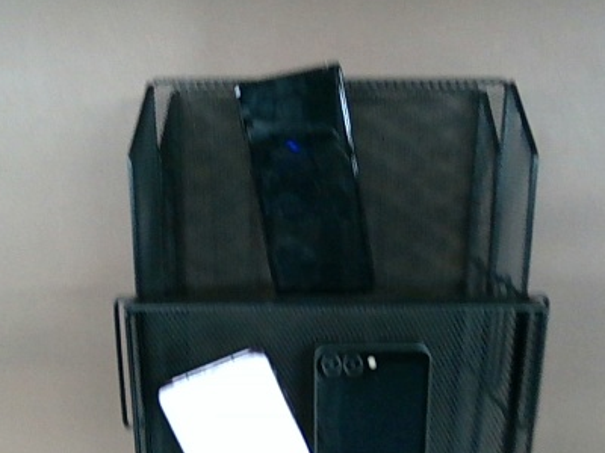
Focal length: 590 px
- true distance point column 191, row 381 to point column 129, row 258: 15.8 cm.
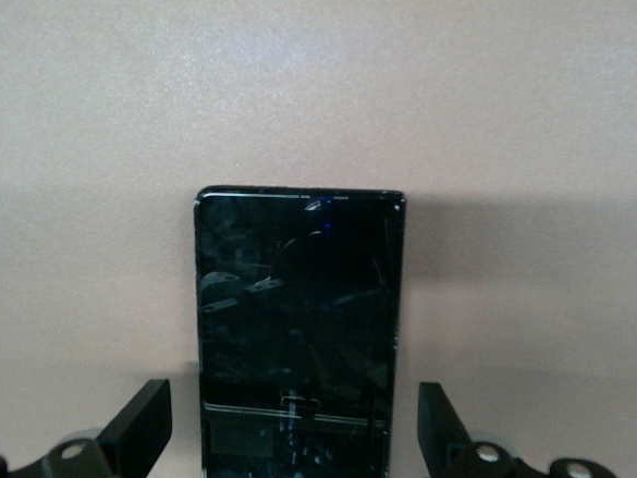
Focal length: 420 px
- true distance point column 575, row 127 to point column 513, row 122: 2.1 cm.
